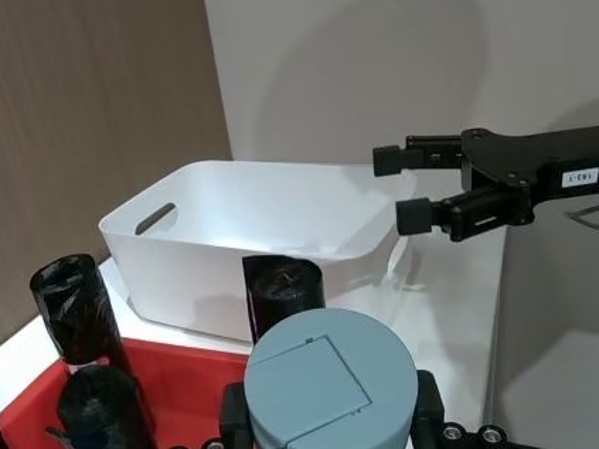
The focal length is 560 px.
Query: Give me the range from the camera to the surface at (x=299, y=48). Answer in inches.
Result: Maybe 35.3 in.
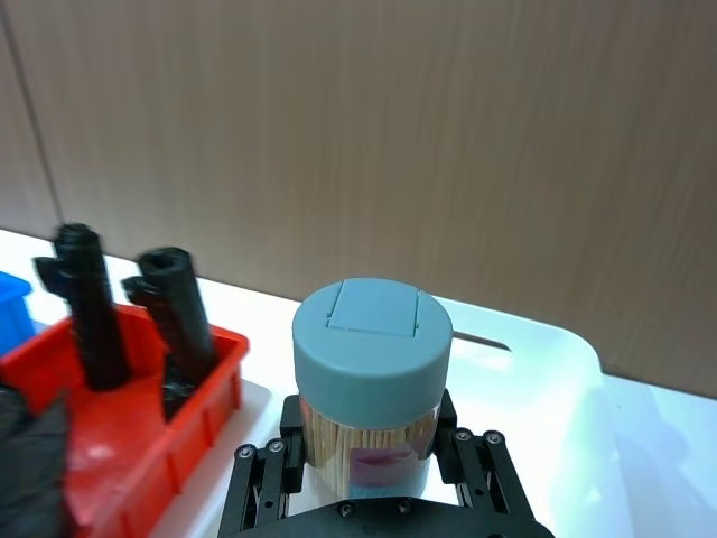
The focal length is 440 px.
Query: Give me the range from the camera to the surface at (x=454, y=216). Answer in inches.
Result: Maybe 18.9 in.
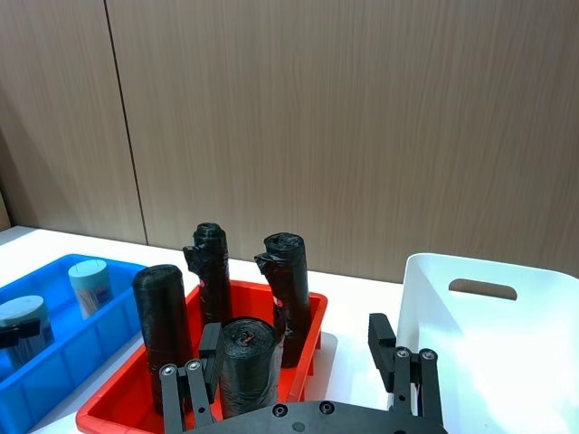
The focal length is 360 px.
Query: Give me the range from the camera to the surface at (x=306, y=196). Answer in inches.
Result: Maybe 24.2 in.
